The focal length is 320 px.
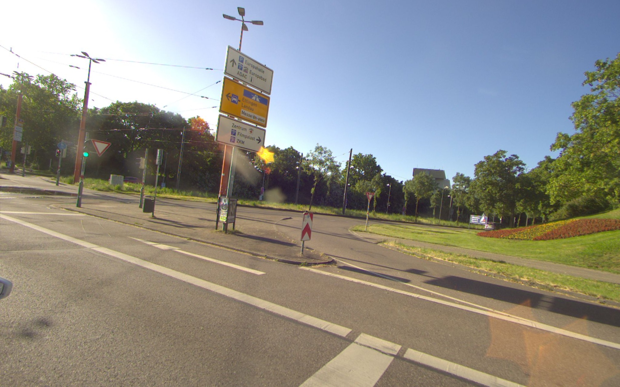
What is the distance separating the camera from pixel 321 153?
38.1 meters

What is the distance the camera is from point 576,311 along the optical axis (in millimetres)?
6936

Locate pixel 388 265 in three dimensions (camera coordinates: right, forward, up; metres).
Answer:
(2.40, 9.86, -1.88)

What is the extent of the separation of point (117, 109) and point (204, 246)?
59.3 m

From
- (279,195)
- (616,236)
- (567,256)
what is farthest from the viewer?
(279,195)

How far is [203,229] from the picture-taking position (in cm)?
1243

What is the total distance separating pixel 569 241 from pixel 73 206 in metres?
29.4

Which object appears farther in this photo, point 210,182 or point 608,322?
point 210,182

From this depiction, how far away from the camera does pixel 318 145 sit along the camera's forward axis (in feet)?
126

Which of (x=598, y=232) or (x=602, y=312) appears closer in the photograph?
(x=602, y=312)

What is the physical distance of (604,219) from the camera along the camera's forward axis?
25110 mm

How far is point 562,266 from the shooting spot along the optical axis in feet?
50.9

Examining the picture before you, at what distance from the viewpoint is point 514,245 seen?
21.7 m

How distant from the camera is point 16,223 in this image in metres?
9.29

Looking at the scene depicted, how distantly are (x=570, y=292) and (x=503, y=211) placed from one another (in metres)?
34.8

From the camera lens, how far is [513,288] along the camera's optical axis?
8721mm

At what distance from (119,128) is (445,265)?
55852 millimetres

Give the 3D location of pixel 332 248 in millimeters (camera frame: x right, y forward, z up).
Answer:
(795, 11994, -1687)

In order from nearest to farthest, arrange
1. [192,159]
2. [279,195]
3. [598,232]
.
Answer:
[598,232] → [192,159] → [279,195]

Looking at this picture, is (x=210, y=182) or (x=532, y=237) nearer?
(x=532, y=237)

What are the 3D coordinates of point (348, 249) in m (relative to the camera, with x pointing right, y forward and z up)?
(1.46, 12.48, -1.78)

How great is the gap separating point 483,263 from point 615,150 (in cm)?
993

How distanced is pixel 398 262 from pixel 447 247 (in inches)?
398
